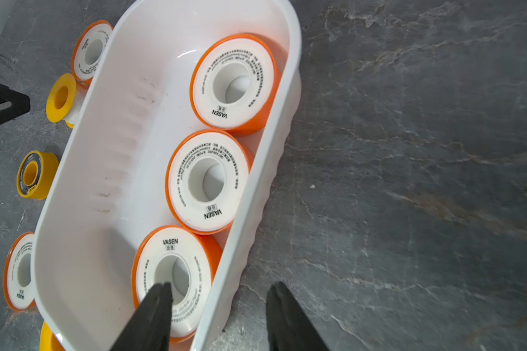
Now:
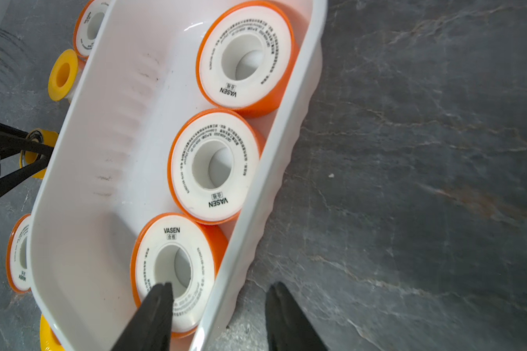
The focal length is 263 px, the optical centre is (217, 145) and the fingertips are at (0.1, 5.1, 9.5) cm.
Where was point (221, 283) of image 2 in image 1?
[217, 288]
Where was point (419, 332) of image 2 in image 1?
[391, 321]
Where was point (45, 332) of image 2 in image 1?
[46, 350]
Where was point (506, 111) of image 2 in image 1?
[452, 129]
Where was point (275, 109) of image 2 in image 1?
[261, 128]
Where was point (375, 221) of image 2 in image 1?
[352, 226]
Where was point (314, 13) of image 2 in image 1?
[292, 47]
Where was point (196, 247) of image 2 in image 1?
[193, 256]
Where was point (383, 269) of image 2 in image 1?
[360, 268]
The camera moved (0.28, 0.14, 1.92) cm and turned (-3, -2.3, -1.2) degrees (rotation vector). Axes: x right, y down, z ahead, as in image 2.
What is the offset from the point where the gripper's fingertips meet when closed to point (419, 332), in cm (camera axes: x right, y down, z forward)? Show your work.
Same point in image 1: (391, 321)
Lens distortion: small
With the camera's turn undone = (391, 321) rotated by (3, 2.3, 1.2) degrees = (397, 310)
Disparity in x = 397 - 419 = -22 px
Pixels from centre = 397 - 217 = 180 px
Depth = (focal length * move right - pixels from centre * move ahead) / disparity = (263 * 0.28 - 180 * 1.92) / (-22) = (73.64 - 345.6) / (-22) = -271.96 / (-22) = 12.4 cm
Right of the camera ≈ 9.6 cm
Down from the camera ≈ 8.2 cm
Offset = (right, down, depth) - fingertips = (9.6, 8.2, 12.4) - (0.1, 5.1, 9.5) = (9.5, 3.1, 2.9) cm
Between the fingers? no
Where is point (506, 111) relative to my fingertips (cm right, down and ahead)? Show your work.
Same point in image 1: (452, 129)
Lens distortion: small
With the camera's turn undone = (452, 129) rotated by (3, 2.3, 1.2) degrees = (473, 120)
Disparity in x = 473 - 506 = -33 px
Pixels from centre = 473 - 217 = 256 px
Depth = (focal length * move right - pixels from centre * move ahead) / disparity = (263 * 0.28 - 256 * 1.92) / (-33) = (73.64 - 491.52) / (-33) = -417.88 / (-33) = 12.7 cm
Right of the camera = (x - centre x) * depth / focal length = (506 - 217) * 12.7 / 263 = 14.0 cm
Down from the camera = (y - centre y) * depth / focal length = (111 - 145) * 12.7 / 263 = -1.6 cm
Offset = (right, down, depth) - fingertips = (14.0, -1.6, 12.7) - (0.1, 5.1, 9.5) = (13.9, -6.7, 3.2) cm
Between the fingers? no
